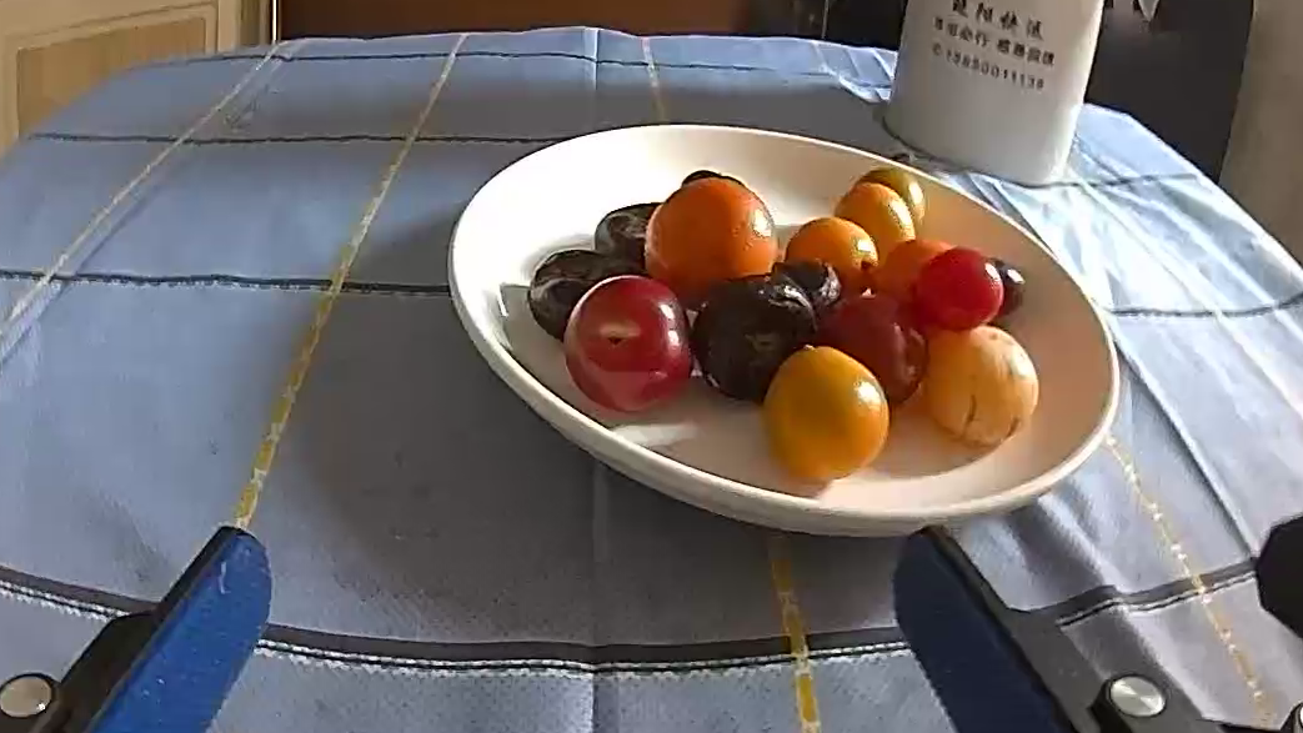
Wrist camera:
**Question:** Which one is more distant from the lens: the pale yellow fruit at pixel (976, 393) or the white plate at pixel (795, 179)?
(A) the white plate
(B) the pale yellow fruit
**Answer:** A

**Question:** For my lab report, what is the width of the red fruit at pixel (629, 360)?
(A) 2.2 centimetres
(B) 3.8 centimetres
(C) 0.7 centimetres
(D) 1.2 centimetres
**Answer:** B

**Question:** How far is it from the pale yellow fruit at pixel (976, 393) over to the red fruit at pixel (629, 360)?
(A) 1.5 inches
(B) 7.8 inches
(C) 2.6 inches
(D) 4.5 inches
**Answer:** D

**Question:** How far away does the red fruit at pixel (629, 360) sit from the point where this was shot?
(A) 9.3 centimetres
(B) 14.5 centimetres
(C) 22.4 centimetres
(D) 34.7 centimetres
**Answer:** C

